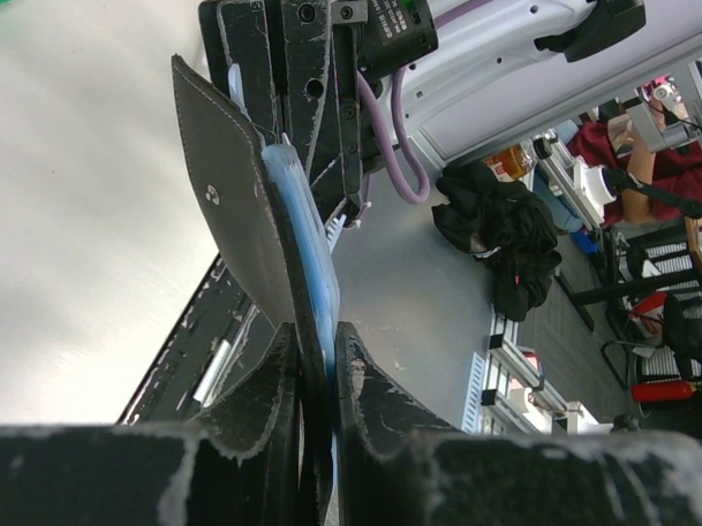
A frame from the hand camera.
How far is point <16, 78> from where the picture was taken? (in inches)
Point <16, 78> sits about 17.1in away.

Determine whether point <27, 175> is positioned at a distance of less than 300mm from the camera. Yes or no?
no

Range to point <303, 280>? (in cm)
Its depth is about 12.1cm.

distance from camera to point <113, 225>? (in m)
0.463m.

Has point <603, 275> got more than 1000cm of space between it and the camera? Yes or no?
no

